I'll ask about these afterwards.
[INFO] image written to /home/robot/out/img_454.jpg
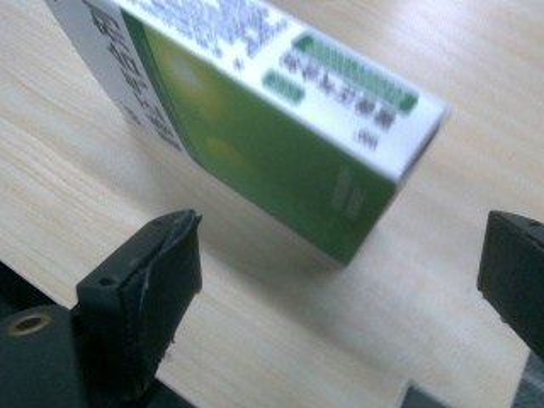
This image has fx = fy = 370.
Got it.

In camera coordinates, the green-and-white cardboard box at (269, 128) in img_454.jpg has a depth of 10.4cm.
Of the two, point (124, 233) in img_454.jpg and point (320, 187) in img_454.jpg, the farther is point (124, 233) in img_454.jpg.
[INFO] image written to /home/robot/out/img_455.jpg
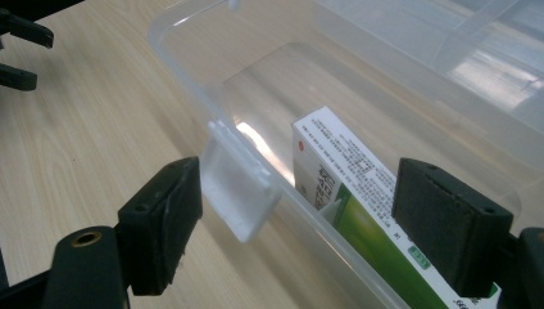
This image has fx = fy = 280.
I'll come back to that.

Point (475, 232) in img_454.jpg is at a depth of 17.8cm.
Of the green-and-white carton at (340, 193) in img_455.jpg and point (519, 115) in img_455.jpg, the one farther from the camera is point (519, 115) in img_455.jpg.
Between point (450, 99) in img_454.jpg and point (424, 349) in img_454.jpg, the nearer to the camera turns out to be point (424, 349) in img_454.jpg.
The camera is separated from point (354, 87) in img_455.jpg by 32.1cm.
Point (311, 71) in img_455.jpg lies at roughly 33.9cm from the camera.
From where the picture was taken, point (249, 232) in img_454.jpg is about 18.2cm away.
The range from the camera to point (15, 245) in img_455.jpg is 25.5cm.
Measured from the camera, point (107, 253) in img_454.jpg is 18.1cm away.
